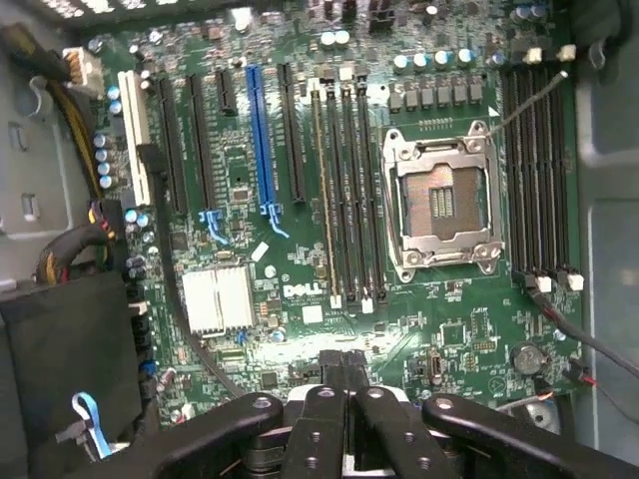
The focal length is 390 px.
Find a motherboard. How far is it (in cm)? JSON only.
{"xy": [369, 192], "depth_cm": 26.7}
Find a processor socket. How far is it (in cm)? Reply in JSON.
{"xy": [442, 182], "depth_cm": 26.4}
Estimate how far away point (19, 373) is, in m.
0.169
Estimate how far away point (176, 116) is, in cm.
26.8
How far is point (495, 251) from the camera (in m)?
0.268
